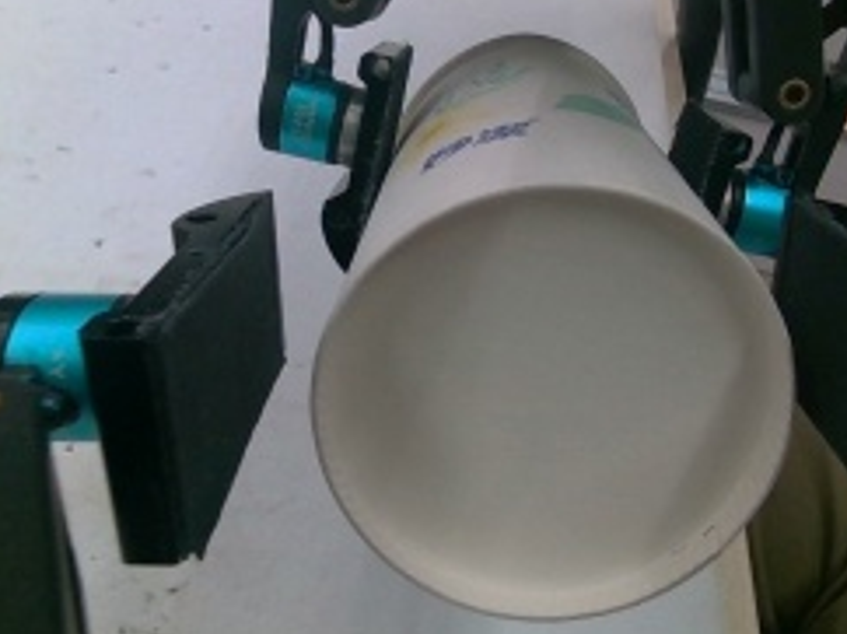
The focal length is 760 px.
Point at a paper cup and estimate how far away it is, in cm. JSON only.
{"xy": [554, 380], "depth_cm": 7.3}
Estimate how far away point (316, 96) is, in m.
0.131
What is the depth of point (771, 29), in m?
0.123
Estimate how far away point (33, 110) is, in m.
0.278
